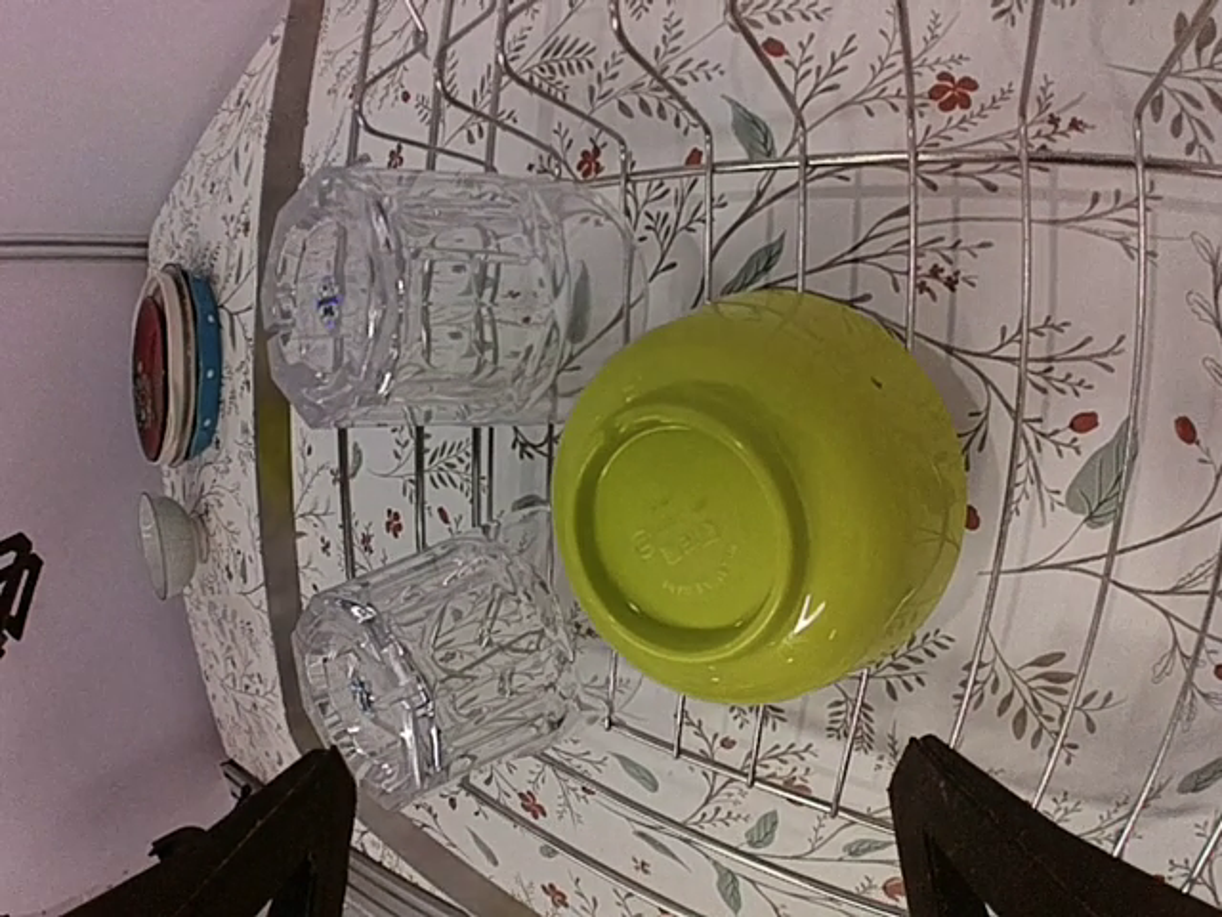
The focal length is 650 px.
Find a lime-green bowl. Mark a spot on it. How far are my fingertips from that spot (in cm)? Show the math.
Where the fingertips would meet: pixel (622, 788), depth ~ 9.3 cm
Lime-green bowl: pixel (760, 486), depth ~ 12.8 cm
Forward = object depth - fingertip depth = 12.8 - 9.3 = 3.5 cm
Right of the fingertips ~ 2.8 cm
Down from the fingertips ~ -4.6 cm
Distance = sqrt(forward**2 + right**2 + down**2) = sqrt(3.5**2 + 2.8**2 + (-4.6)**2) = 6.4 cm
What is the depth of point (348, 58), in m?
0.344
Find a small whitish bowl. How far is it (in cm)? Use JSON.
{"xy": [172, 535], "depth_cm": 53.4}
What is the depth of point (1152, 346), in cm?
13.1
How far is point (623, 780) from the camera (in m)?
0.261
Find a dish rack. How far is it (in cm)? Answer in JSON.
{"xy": [443, 46], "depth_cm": 28.6}
